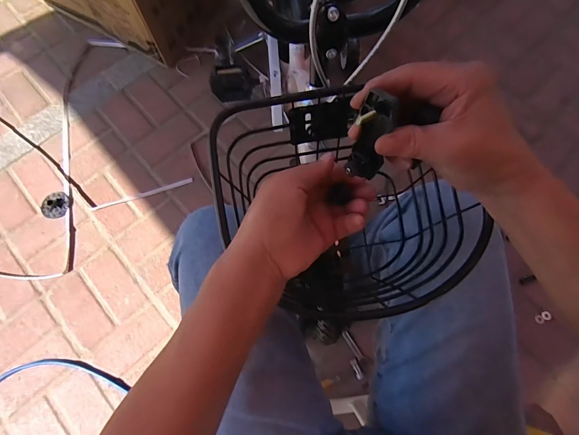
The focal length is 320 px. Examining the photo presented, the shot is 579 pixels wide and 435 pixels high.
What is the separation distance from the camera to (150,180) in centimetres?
93.7

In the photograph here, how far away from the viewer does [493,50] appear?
1.05m

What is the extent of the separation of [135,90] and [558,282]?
3.700 ft

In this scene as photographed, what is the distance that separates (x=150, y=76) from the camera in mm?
1033

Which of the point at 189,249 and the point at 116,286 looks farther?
the point at 116,286

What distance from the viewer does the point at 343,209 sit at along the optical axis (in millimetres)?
291

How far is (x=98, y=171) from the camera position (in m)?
0.94

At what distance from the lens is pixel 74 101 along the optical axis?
101.2 cm

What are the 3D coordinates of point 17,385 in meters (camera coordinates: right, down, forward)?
(-0.663, 0.408, 0.786)

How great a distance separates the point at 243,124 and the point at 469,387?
33.78 inches

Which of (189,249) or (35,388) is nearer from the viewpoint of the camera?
(189,249)

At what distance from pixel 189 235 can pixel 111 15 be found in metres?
0.90

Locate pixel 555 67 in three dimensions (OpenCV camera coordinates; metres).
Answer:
(0.874, -0.493, 1.061)

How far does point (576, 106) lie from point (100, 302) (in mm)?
1511

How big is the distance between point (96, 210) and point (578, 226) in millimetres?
1004

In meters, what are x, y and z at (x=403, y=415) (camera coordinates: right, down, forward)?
(0.135, 0.233, 0.381)

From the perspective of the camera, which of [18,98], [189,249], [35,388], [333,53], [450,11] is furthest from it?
[450,11]

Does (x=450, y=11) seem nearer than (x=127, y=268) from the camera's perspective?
No

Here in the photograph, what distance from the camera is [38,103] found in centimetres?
100.3

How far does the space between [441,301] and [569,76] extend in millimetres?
1143

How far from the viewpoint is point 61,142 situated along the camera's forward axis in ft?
3.12

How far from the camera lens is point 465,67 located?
0.665 ft

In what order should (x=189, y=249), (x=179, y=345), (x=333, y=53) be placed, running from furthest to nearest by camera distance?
1. (x=189, y=249)
2. (x=333, y=53)
3. (x=179, y=345)
